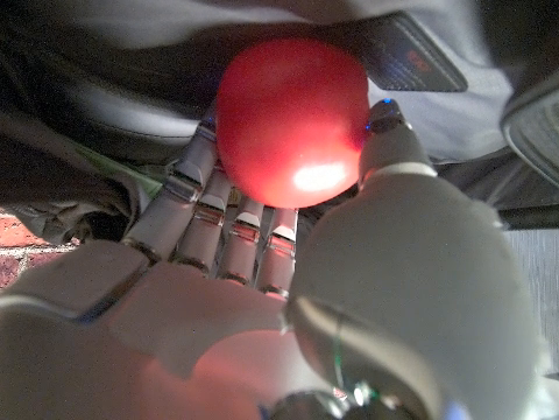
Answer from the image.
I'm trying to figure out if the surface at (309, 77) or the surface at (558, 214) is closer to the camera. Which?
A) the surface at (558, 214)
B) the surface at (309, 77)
B
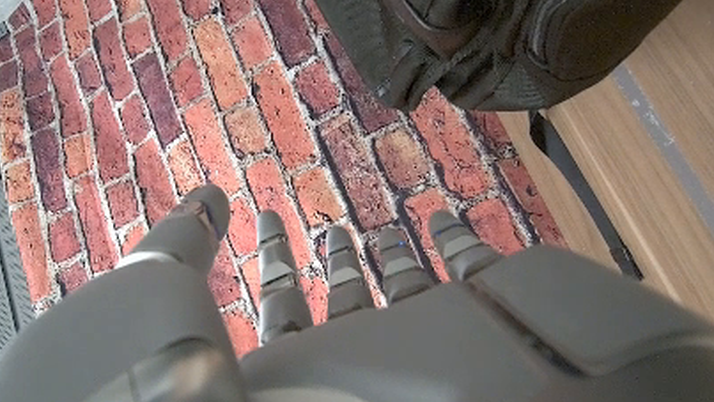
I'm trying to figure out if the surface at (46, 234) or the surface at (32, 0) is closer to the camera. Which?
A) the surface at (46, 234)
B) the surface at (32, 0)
A
